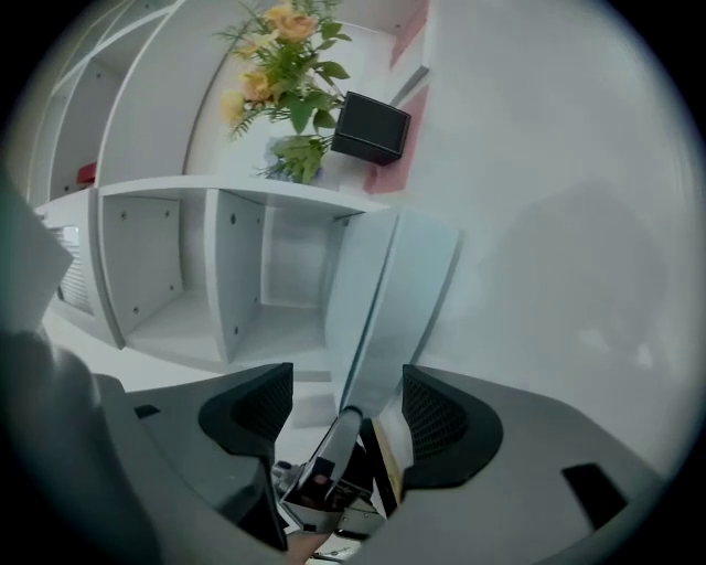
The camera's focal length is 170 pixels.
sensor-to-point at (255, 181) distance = 149 millimetres
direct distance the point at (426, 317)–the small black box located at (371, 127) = 286 millimetres
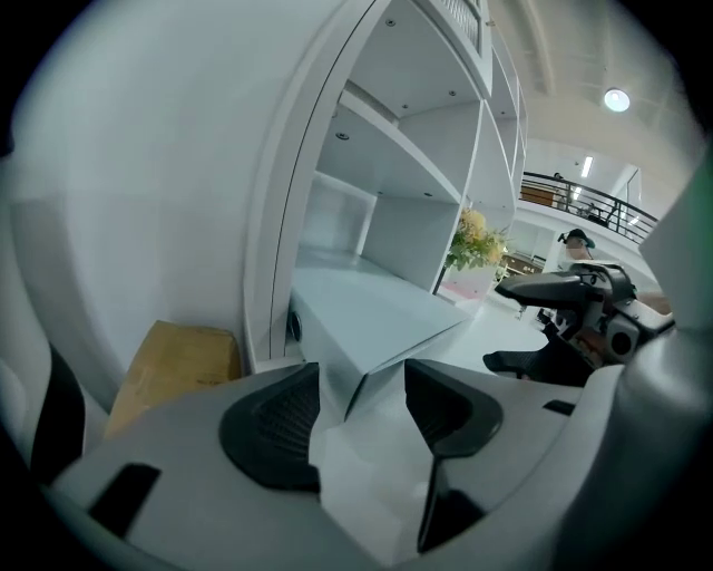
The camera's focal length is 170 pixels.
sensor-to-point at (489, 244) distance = 330 millimetres
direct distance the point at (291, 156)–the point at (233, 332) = 342 millimetres
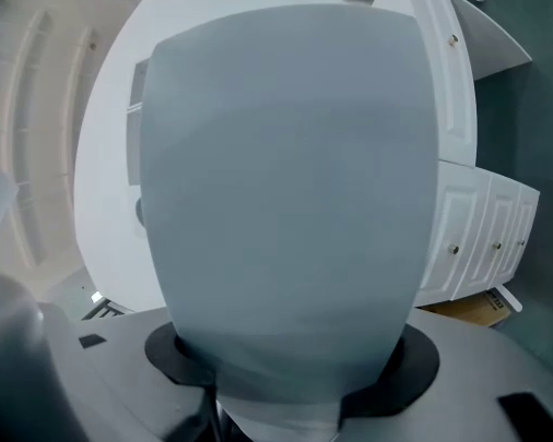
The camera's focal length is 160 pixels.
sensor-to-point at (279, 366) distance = 60 millimetres
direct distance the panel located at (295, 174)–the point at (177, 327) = 81 millimetres
